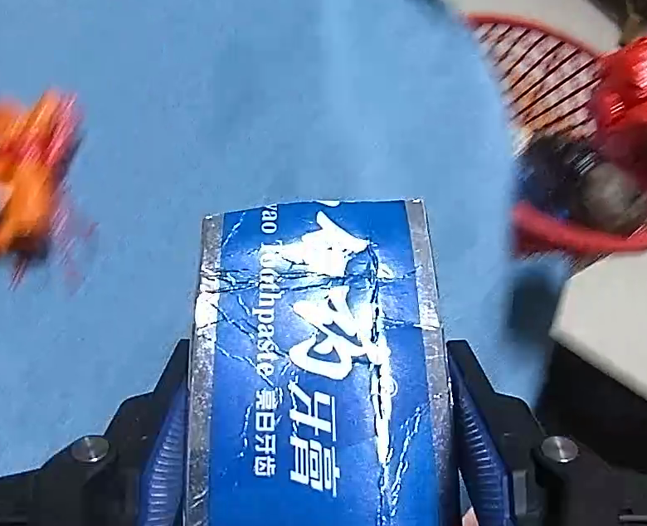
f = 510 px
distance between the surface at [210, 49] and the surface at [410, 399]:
8 inches
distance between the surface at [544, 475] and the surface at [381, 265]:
2 inches
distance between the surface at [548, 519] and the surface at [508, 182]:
7 inches
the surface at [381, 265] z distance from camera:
4 inches
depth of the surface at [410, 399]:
3 inches
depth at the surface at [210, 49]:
9 inches
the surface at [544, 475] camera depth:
3 inches
